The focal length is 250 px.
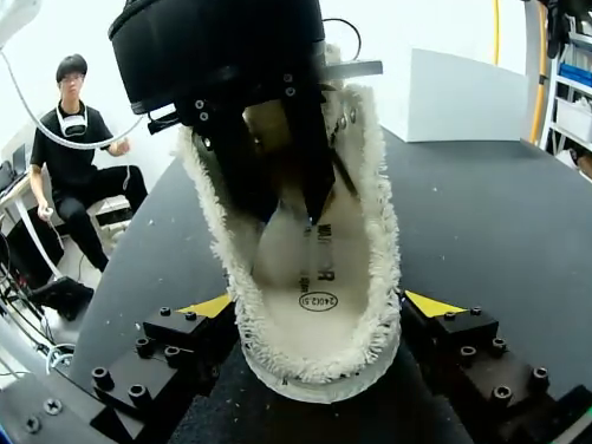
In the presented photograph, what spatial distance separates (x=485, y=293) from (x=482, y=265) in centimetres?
2.6

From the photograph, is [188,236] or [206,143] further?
[188,236]

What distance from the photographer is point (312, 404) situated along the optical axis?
3.57 inches

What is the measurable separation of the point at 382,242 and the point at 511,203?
207mm

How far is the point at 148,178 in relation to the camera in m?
1.583

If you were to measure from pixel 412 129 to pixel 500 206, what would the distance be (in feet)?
0.599

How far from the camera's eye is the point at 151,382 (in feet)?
0.171

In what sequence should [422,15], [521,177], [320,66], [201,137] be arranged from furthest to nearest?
1. [422,15]
2. [521,177]
3. [201,137]
4. [320,66]

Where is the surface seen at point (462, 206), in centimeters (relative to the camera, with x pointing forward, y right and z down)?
(19.3, 15.2, -1.3)

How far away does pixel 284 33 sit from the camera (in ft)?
0.247

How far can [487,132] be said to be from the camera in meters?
0.322

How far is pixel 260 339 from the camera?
0.089 meters

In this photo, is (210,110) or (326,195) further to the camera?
(326,195)

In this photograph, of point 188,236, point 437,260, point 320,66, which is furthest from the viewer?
point 188,236

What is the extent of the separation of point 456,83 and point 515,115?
7.02 inches

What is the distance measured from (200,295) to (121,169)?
1.335 metres

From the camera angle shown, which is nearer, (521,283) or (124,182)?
(521,283)

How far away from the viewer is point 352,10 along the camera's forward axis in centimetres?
98.0

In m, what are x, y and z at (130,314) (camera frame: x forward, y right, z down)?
(0.135, -0.114, 0.064)

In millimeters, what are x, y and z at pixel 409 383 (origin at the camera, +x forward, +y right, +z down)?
(90, 50, 77)

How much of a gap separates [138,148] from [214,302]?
1.769 m

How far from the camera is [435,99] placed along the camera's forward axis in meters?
0.289

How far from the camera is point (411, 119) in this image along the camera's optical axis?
308 mm
